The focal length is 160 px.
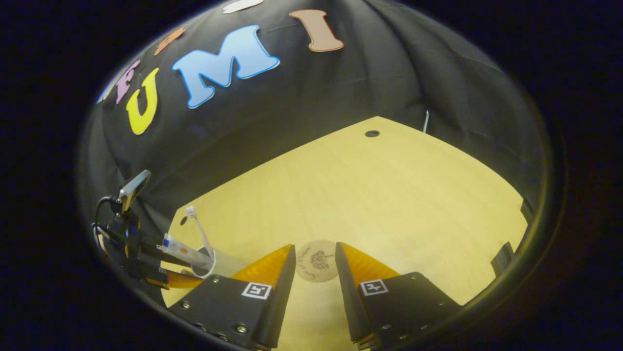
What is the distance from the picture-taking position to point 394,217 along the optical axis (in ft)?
0.811

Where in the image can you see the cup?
(219, 267)

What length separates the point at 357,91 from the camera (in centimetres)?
48.4

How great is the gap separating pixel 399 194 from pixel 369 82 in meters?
0.519

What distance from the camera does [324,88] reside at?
1.509 feet

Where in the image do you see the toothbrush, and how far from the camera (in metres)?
(191, 212), 0.190 metres

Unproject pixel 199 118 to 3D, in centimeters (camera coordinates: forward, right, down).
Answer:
(42.0, -38.2, -29.2)

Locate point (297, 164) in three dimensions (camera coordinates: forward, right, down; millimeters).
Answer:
(523, -32, -100)

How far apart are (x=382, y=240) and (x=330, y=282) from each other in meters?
0.111

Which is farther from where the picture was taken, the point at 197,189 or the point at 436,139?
the point at 197,189

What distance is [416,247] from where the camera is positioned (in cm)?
18.9

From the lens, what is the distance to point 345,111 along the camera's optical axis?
54.2 centimetres

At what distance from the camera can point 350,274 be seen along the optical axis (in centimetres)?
9.1

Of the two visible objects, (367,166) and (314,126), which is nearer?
(367,166)

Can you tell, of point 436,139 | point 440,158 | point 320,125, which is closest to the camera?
point 440,158

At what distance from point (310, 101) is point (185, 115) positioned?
0.464 metres

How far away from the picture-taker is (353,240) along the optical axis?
0.808ft

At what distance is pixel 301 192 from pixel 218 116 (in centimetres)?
41.9

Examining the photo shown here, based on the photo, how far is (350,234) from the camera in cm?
25.7

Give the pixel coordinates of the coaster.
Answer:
(317,261)
